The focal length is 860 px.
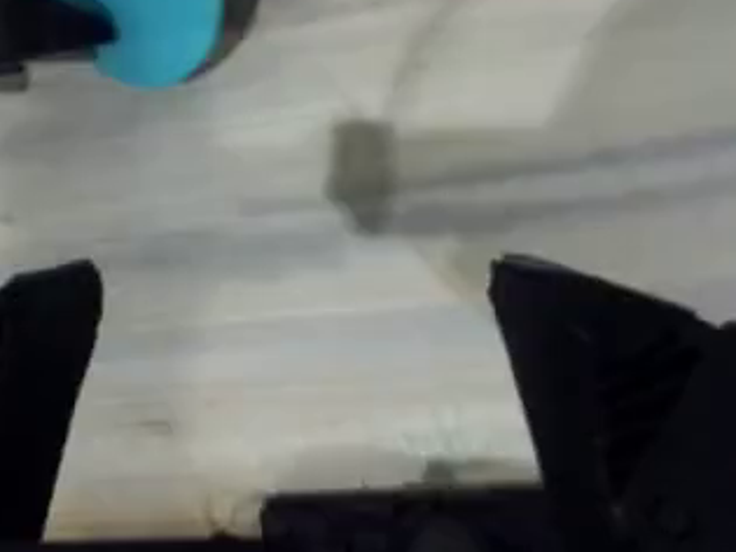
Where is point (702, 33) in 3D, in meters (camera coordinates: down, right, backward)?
(-0.108, 0.147, -0.387)

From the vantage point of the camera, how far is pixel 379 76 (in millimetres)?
408

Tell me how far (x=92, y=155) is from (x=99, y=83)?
0.038 meters

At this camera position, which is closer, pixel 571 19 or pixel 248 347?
pixel 571 19

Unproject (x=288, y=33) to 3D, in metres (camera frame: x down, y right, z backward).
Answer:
(-0.118, -0.039, -0.407)

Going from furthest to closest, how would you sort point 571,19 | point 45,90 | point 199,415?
point 199,415 > point 45,90 > point 571,19

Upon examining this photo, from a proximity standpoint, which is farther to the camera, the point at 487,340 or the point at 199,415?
the point at 199,415

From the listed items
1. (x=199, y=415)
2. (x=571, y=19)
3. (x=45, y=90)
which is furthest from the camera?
(x=199, y=415)

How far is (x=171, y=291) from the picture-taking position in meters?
0.449

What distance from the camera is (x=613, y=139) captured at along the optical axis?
403 mm

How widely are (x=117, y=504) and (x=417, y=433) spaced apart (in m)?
0.178

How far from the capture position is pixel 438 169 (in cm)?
41.6

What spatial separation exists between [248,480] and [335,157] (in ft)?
0.606

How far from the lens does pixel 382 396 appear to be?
450 mm

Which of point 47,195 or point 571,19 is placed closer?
point 571,19

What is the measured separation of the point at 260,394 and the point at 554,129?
202 mm

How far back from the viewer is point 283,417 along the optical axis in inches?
18.09

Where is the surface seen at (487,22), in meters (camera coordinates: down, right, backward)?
(-0.118, 0.055, -0.396)

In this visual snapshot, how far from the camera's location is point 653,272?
1.367ft

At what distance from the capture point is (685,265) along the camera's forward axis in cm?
41.4

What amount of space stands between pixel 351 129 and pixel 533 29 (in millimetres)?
96

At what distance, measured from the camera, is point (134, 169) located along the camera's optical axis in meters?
0.434
